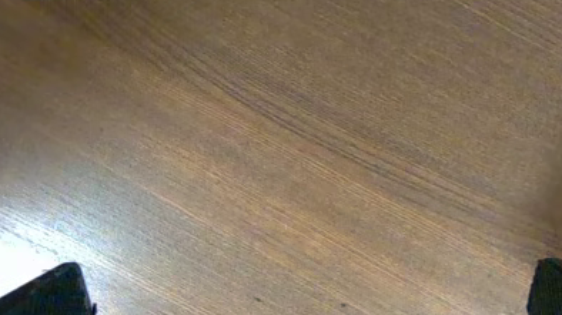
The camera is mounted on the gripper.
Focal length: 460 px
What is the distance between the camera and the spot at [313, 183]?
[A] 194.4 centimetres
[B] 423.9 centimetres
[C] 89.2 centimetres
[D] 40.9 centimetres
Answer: [D] 40.9 centimetres
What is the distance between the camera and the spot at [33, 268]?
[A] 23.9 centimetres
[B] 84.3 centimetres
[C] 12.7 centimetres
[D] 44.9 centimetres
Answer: [D] 44.9 centimetres
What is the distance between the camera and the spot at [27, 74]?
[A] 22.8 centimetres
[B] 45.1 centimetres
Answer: [B] 45.1 centimetres
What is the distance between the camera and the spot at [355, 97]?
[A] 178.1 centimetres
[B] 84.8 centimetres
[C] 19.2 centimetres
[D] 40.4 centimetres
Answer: [D] 40.4 centimetres
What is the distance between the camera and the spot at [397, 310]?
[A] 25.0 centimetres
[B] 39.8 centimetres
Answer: [B] 39.8 centimetres
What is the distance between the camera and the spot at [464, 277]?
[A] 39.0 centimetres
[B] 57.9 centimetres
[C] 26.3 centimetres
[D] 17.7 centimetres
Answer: [A] 39.0 centimetres
